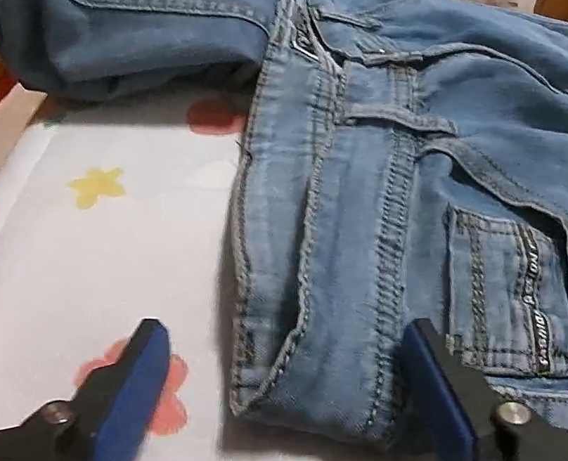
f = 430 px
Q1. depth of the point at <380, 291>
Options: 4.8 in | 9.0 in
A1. 4.8 in

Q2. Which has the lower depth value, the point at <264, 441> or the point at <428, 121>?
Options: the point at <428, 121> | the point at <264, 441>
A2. the point at <264, 441>

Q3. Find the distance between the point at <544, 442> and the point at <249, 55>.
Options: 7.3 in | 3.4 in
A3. 7.3 in

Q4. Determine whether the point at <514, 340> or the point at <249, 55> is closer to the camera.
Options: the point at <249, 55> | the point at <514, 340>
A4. the point at <514, 340>

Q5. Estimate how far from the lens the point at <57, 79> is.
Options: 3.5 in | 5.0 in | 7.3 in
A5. 7.3 in

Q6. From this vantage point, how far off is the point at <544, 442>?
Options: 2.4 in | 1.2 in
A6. 2.4 in

